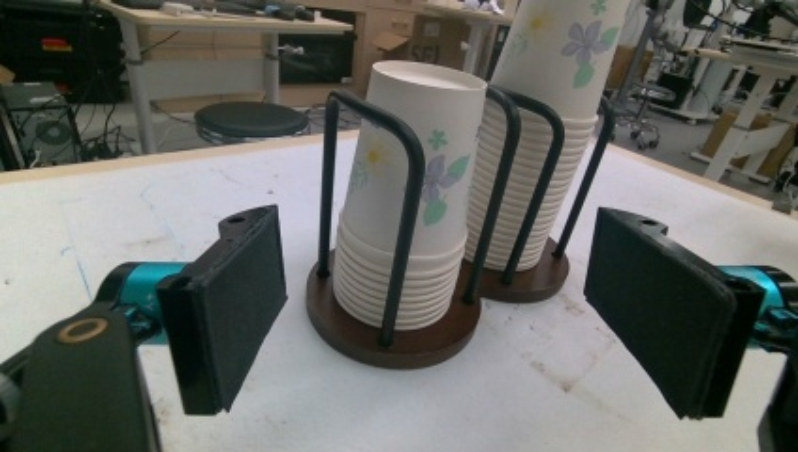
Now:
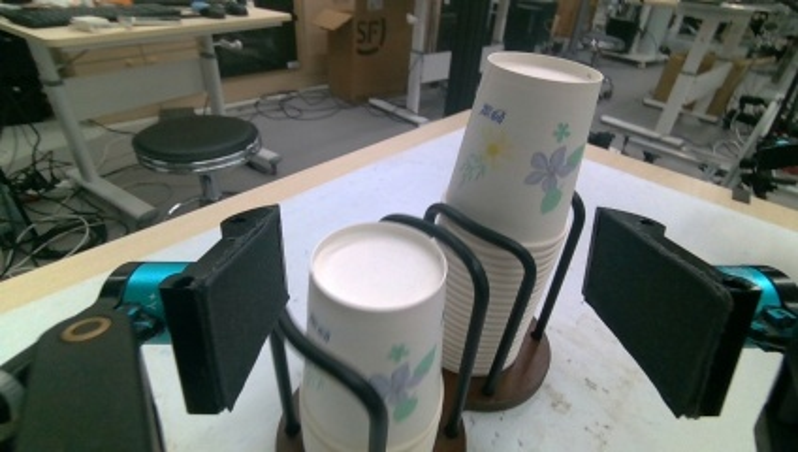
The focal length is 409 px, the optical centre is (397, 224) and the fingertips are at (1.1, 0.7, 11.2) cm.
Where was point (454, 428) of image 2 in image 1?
[470, 297]
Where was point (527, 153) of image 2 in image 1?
[566, 23]
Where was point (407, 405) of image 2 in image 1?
[437, 208]
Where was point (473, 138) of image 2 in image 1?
[519, 17]
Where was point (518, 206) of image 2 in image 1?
[554, 78]
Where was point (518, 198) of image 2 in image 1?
[554, 70]
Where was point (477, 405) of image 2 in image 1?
[493, 291]
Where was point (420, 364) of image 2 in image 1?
[454, 164]
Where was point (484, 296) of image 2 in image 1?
[514, 142]
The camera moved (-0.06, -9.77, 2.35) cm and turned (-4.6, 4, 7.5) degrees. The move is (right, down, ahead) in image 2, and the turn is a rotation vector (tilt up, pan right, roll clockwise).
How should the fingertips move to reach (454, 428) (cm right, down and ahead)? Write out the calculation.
Same point in image 1: (470, 297)
Lens distortion: small
Without the rotation = (470, 297) rotated by (4.6, -4, -7.5) degrees = (447, 255)
Parallax in y = 255 - 428 = -173 px
Pixels from centre = 255 - 224 = 31 px
Depth = (focal length × move down - pixels from centre × move ahead) / parallax = (409 × (-9.77) - 31 × 2.35) / (-173) = (-3995.93 - 72.85) / (-173) = -4068.78 / (-173) = 23.5 cm
Right of the camera = (x - centre x) × depth / focal length = (454 - 397) × 23.5 / 409 = 3.3 cm
Down from the camera = (y - centre y) × depth / focal length = (428 - 224) × 23.5 / 409 = 11.7 cm
Offset = (right, down, depth) - fingertips = (3.3, 11.7, 23.5) - (1.1, 0.7, 11.2) = (2.2, 11.0, 12.3) cm
Would the fingertips close on that exact spot? no
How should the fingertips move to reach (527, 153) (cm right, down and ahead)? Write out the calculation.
Same point in image 1: (566, 23)
Lens distortion: small
Without the rotation = (566, 23) rotated by (4.6, -4, -7.5) degrees = (510, -33)
Parallax in y = -33 - 153 = -186 px
Pixels from centre = -33 - 224 = -257 px
Depth = (focal length × move down - pixels from centre × move ahead) / parallax = (409 × (-9.77) - (-257) × 2.35) / (-186) = (-3995.93 - (-603.95)) / (-186) = -3391.98 / (-186) = 18.2 cm
Right of the camera = (x - centre x) × depth / focal length = (527 - 397) × 18.2 / 409 = 5.8 cm
Down from the camera = (y - centre y) × depth / focal length = (153 - 224) × 18.2 / 409 = -3.2 cm
Offset = (right, down, depth) - fingertips = (5.8, -3.2, 18.2) - (1.1, 0.7, 11.2) = (4.7, -3.9, 7.0) cm
Would the fingertips close on that exact spot? no
